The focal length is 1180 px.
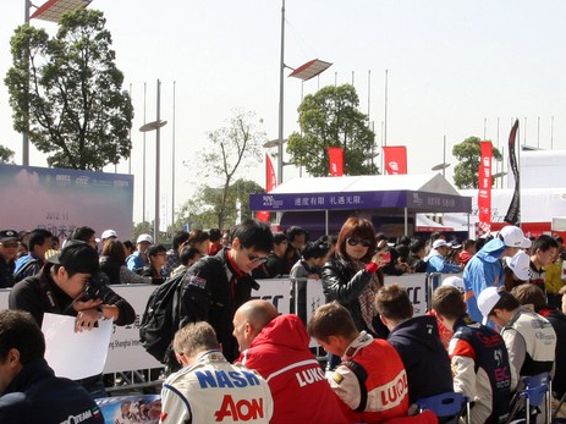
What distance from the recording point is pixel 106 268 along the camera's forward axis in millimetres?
12448

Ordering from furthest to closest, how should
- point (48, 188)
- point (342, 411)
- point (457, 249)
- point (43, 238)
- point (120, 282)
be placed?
point (48, 188) → point (457, 249) → point (120, 282) → point (43, 238) → point (342, 411)

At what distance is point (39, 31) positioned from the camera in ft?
113

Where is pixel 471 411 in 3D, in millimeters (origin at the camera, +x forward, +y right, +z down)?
(7315, 1184, 1252)

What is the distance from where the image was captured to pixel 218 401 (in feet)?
15.7

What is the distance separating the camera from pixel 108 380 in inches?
461

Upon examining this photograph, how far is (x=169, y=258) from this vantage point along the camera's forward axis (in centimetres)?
1597

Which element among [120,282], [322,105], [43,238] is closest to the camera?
[43,238]

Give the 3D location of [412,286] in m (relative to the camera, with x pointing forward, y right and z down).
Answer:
(14.98, 1.66, 0.95)

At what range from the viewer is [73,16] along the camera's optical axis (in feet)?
115

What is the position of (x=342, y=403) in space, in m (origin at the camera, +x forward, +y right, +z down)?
(5.78, 0.30, 0.95)

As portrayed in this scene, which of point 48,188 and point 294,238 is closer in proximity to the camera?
point 294,238

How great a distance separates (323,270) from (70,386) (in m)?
8.70

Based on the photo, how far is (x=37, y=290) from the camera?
584 centimetres

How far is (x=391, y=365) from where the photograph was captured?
585 centimetres

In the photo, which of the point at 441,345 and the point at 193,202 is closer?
the point at 441,345

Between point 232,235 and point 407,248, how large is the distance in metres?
10.7

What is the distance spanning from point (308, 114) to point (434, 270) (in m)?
39.8

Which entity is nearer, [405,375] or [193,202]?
[405,375]

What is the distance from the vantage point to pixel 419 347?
21.2 feet

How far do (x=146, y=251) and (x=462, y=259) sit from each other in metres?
4.52

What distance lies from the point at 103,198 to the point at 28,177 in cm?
296

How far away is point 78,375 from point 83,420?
1.45 m
